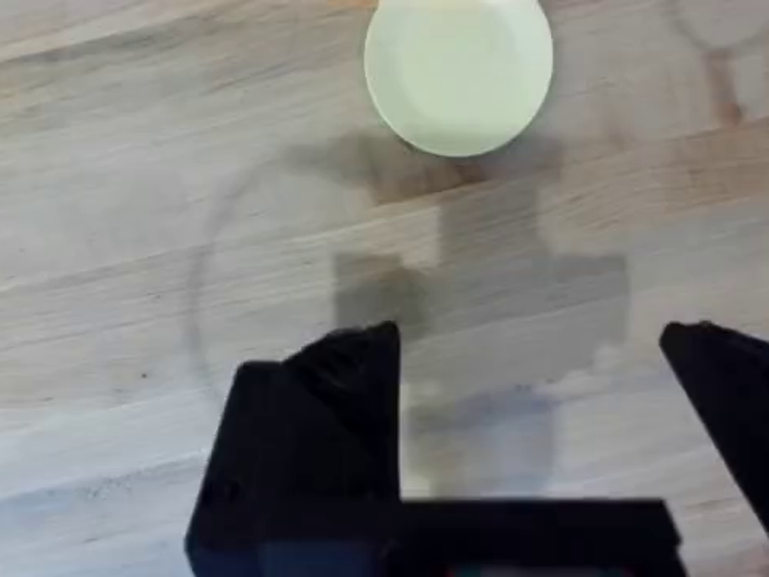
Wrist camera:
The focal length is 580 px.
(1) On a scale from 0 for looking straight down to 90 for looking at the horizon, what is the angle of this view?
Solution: 8°
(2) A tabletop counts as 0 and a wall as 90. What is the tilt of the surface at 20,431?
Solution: 0°
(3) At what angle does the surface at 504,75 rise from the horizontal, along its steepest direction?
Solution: 5°
